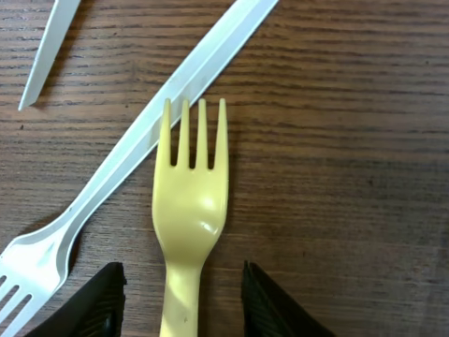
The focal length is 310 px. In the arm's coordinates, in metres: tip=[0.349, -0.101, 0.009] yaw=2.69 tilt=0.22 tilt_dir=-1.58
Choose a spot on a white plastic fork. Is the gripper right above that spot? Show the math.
White plastic fork: pixel (123, 154)
Going straight down, the gripper lands at: (183, 265)
Gap right in the image ≈ -0.022 m
Gap up in the image ≈ 0.035 m
Image right, in the arm's axes = (cos(yaw), sin(yaw)) = (cos(2.69), sin(2.69)) = (-0.900, 0.436)
Image up, in the arm's axes = (-sin(yaw), cos(yaw)) = (-0.436, -0.900)
Move = gap right * image right + gap up * image up = -0.022 * (-0.900, 0.436) + 0.035 * (-0.436, -0.900) = (0.005, -0.041) m
New position = tip + move = (0.349, -0.101) + (0.005, -0.041) = (0.354, -0.142) m
Distance to move = sqrt(0.005^2 + (-0.041)^2) = 0.041 m
Lined up (within 0.02 m)? 0.041 >= 0.02, so no
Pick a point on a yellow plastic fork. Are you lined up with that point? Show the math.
Yellow plastic fork: pixel (189, 201)
Going straight down, the gripper lands at: (183, 265)
Gap right in the image ≈ 0.002 m
Gap up in the image ≈ 0.022 m
Image right, in the arm's axes = (cos(yaw), sin(yaw)) = (cos(2.69), sin(2.69)) = (-0.900, 0.436)
Image up, in the arm's axes = (-sin(yaw), cos(yaw)) = (-0.436, -0.900)
Move = gap right * image right + gap up * image up = 0.002 * (-0.900, 0.436) + 0.022 * (-0.436, -0.900) = (-0.011, -0.019) m
New position = tip + move = (0.349, -0.101) + (-0.011, -0.019) = (0.338, -0.120) m
Distance to move = sqrt((-0.011)^2 + (-0.019)^2) = 0.022 m
Lined up (within 0.02 m)? 0.022 >= 0.02, so no
